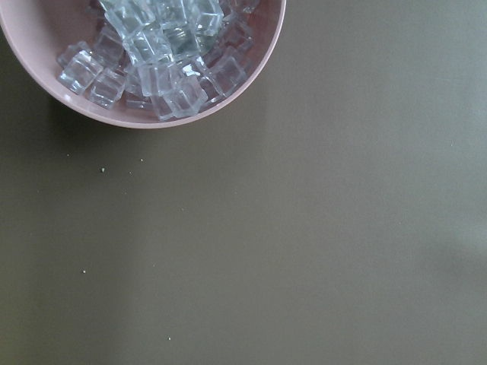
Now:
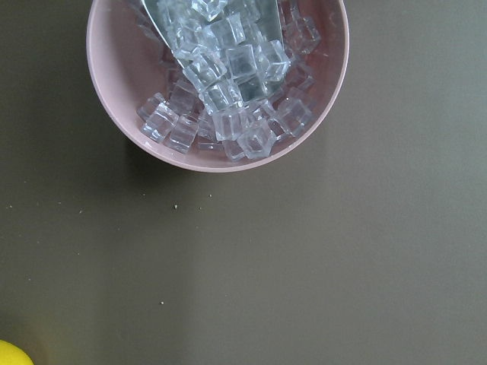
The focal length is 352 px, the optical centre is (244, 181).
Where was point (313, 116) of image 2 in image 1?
[246, 76]
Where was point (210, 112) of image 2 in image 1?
[134, 63]
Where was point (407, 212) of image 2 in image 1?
[342, 186]
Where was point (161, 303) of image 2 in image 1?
[83, 271]
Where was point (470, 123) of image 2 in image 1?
[409, 101]
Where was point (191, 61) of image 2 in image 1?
[114, 5]
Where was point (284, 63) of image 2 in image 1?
[217, 15]
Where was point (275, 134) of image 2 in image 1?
[208, 94]
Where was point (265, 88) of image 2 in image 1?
[197, 43]
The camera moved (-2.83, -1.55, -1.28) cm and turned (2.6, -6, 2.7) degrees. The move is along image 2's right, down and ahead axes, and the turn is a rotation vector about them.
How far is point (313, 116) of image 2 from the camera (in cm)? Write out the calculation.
In image 1: (246, 76)
Lens distortion: small
With the camera's turn undone = (246, 76) rotated by (-2.6, 6, -2.7) degrees = (278, 92)
Shift in x = 278 - 313 = -35 px
Pixels from centre = 278 - 244 = 34 px
Depth = (focal length * move right - pixels from centre * move ahead) / shift = (352 * (-2.83) - 34 * (-1.28)) / (-35) = (-996.16 - (-43.52)) / (-35) = -952.64 / (-35) = 27.2 cm
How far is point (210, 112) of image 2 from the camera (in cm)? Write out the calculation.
In image 1: (134, 63)
Lens distortion: small
With the camera's turn undone = (134, 63) rotated by (-2.6, 6, -2.7) degrees = (170, 88)
Shift in x = 170 - 210 = -40 px
Pixels from centre = 170 - 244 = -74 px
Depth = (focal length * move right - pixels from centre * move ahead) / shift = (352 * (-2.83) - (-74) * (-1.28)) / (-40) = (-996.16 - 94.72) / (-40) = -1090.88 / (-40) = 27.3 cm
